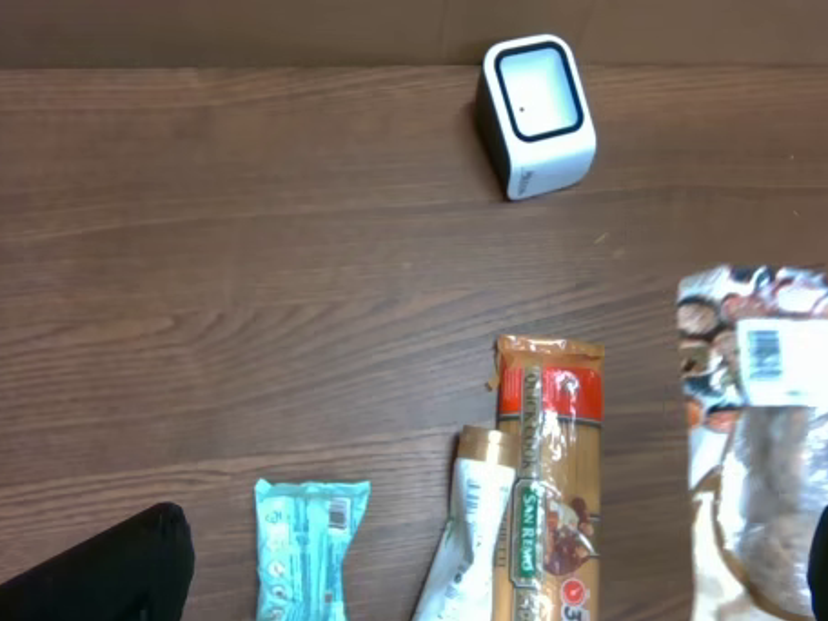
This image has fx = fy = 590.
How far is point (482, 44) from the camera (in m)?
0.607
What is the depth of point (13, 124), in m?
0.519
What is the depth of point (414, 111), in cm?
59.5
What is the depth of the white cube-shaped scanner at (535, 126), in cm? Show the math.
True size ≈ 14.0 cm
Edge pixels: (511, 40), (553, 190)
Size in the image = √((553 − 511)² + (190 − 40)²) = 156 px
Distance from the camera = focal length × true size / size in the image = 590 × 14.0 / 156 = 52.9 cm
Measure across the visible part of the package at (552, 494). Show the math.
True size ≈ 7.4 cm
Edge pixels: (512, 494), (600, 496)
Size in the image = √((600 − 512)² + (496 − 494)²) = 88 px
